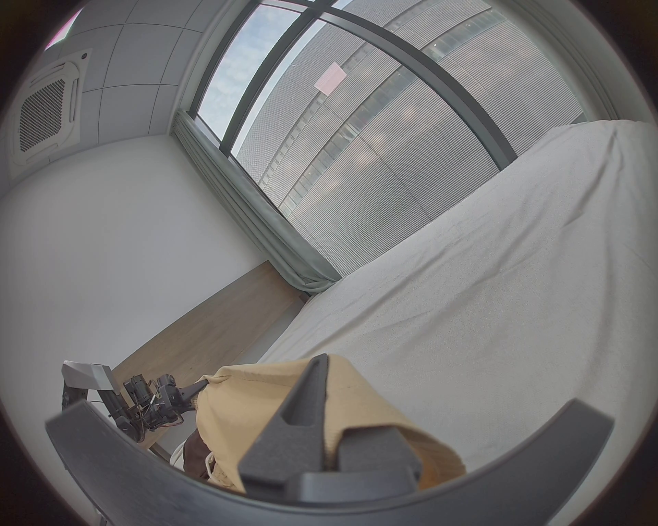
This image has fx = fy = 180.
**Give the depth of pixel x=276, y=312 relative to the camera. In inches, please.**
47.1 in.

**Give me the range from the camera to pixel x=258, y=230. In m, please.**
1.304 m.

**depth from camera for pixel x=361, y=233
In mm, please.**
1199 mm.

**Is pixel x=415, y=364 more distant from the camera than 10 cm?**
Yes.

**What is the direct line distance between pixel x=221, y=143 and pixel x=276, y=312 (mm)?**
1616 mm.

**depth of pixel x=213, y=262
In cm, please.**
113.5 cm.

